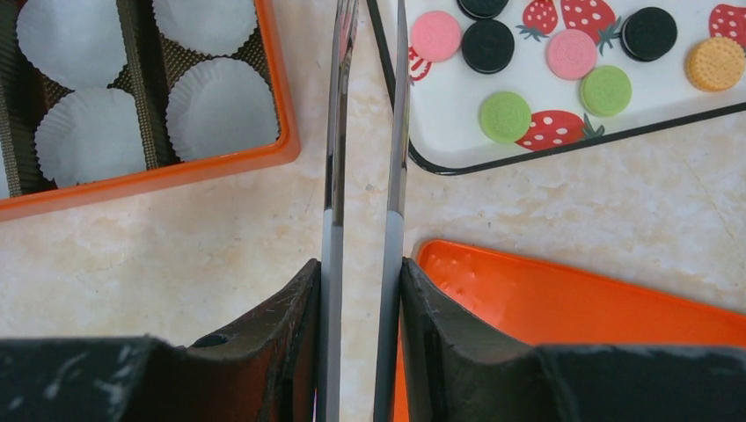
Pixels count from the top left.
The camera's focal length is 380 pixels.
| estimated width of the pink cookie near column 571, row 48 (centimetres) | 4.5 |
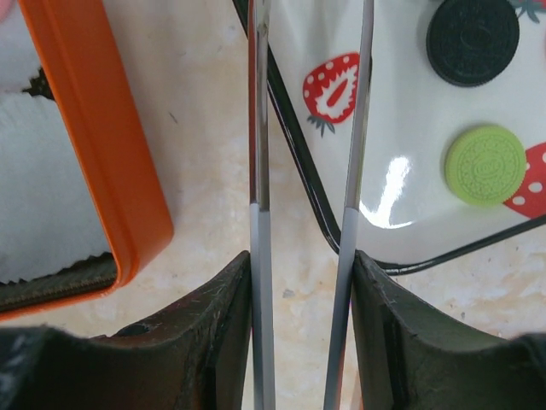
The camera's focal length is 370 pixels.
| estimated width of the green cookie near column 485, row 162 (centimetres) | 4.5 |
